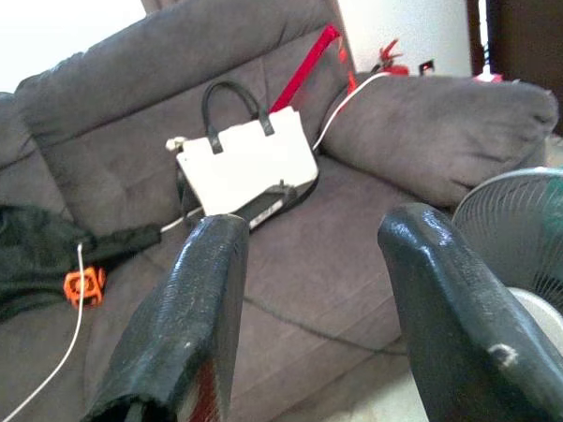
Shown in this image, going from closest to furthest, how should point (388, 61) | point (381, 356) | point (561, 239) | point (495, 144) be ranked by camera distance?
point (561, 239) < point (495, 144) < point (381, 356) < point (388, 61)

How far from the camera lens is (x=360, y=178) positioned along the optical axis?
826mm

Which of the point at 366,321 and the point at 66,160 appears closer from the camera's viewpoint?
the point at 366,321

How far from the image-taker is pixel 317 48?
919mm

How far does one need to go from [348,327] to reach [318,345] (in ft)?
0.188

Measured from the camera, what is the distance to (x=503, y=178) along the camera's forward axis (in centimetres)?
48.1

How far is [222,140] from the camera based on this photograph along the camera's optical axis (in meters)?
0.859

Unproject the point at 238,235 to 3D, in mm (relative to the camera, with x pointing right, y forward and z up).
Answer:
(-10, 89, -6)

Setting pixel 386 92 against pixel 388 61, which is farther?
pixel 388 61

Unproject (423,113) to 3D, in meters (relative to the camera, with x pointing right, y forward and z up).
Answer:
(0.271, 0.711, 0.185)

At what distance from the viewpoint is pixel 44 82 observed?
0.949m

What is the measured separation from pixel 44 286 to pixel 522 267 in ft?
3.026

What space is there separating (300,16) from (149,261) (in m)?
0.733

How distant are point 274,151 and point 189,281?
81.4 centimetres

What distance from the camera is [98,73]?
3.096 ft

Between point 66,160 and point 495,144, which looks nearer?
point 495,144

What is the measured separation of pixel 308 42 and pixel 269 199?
1.605 feet

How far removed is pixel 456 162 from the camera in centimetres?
61.8

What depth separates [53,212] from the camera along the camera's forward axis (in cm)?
93.4

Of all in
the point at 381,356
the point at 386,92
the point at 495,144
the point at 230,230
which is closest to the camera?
the point at 230,230

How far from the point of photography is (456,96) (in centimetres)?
68.7

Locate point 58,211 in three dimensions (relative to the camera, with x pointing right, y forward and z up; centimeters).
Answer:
(-54.7, 94.2, -0.2)

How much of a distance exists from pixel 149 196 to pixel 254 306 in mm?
460
